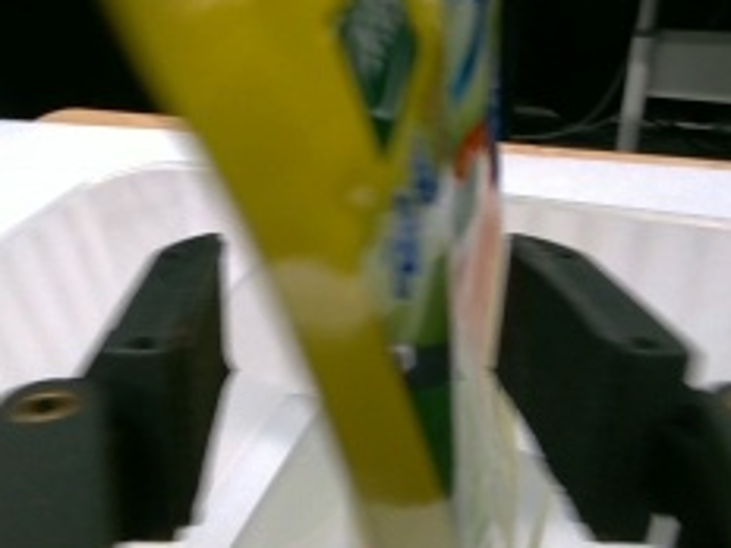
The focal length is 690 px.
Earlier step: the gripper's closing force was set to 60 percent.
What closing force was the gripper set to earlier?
The gripper's closing force was set to 60 percent.

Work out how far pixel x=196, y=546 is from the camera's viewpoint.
21.2 centimetres

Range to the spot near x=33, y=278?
21.7 centimetres

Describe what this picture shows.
A blurry, brightly printed package is between two black gripper fingers, with a pale surface and a dark background behind it.

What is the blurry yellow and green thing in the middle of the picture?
It looks like a printed product package.

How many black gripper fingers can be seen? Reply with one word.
Two

